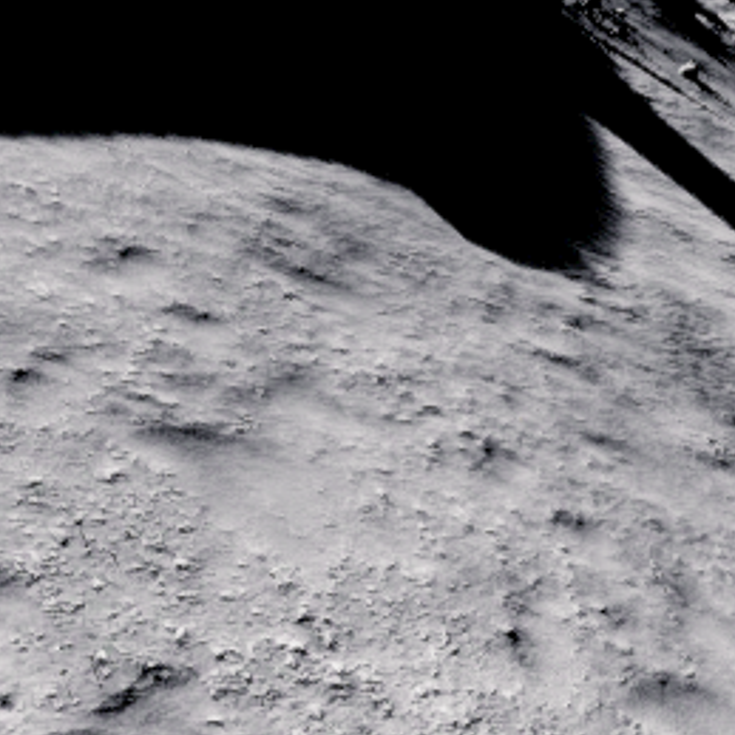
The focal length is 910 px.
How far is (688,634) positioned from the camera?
8.26 m

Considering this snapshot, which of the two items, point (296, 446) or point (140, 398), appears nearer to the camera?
point (140, 398)

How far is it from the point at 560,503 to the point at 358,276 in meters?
4.00

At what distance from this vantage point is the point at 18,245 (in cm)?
807

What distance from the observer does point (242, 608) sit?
228 inches

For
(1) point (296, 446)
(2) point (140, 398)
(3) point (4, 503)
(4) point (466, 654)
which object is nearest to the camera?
(3) point (4, 503)

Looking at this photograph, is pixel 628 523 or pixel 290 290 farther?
pixel 290 290

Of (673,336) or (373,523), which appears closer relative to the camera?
(373,523)

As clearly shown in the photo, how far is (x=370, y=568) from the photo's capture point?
6729 millimetres

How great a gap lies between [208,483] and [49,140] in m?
5.80

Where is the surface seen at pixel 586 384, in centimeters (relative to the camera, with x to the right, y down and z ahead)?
(286, 22, 1247)

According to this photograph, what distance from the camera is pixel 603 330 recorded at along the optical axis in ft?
49.9

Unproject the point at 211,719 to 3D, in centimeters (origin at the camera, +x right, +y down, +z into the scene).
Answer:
(-87, 194, 499)

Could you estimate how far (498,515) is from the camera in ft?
27.2

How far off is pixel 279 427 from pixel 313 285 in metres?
3.26

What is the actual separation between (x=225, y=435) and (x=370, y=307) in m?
4.08

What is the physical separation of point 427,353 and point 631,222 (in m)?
15.4

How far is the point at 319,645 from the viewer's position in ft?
19.2

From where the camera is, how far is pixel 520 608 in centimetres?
724

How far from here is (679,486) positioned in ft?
36.5

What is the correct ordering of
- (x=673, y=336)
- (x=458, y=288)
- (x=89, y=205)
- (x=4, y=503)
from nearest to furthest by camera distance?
(x=4, y=503) < (x=89, y=205) < (x=458, y=288) < (x=673, y=336)

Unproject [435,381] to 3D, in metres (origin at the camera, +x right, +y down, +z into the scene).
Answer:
(0.71, 0.15, 10.05)

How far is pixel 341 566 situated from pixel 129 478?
5.43 feet
